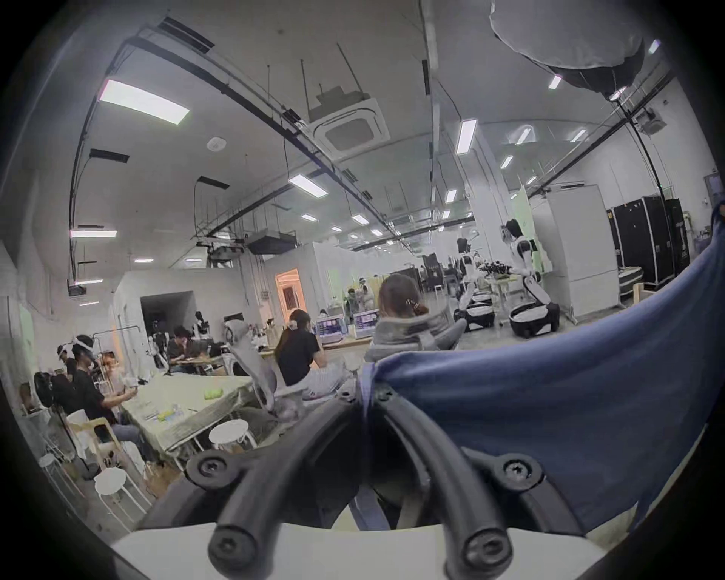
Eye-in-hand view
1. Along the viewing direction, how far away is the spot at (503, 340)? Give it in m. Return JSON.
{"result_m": 2.498}
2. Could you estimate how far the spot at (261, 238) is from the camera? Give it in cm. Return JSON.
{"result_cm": 588.3}
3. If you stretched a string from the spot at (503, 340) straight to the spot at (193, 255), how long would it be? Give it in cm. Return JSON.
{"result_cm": 832.4}
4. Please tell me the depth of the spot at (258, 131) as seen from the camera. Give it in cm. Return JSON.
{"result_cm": 358.1}
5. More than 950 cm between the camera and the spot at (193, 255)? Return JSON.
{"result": false}
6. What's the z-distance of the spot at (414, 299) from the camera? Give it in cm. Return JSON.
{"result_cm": 93.6}
